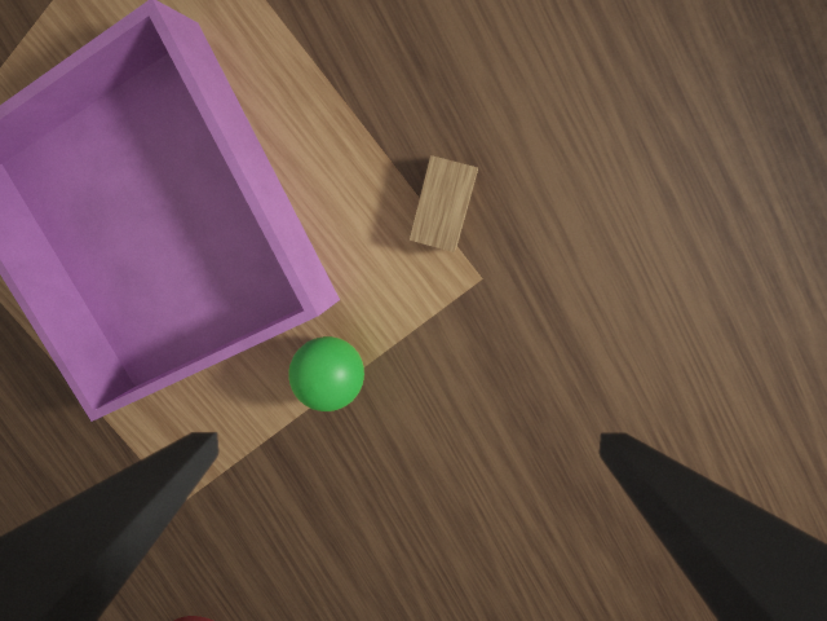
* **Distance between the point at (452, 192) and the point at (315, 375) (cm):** 14.9
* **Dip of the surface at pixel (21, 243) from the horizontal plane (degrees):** 90
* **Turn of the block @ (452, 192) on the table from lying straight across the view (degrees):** 76
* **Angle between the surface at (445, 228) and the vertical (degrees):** 90
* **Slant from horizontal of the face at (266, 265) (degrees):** 0
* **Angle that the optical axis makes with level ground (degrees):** 74
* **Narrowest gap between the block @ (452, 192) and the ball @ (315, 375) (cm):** 8.5
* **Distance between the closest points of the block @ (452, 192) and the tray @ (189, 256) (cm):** 7.0
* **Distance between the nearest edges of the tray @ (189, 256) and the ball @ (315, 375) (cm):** 1.5
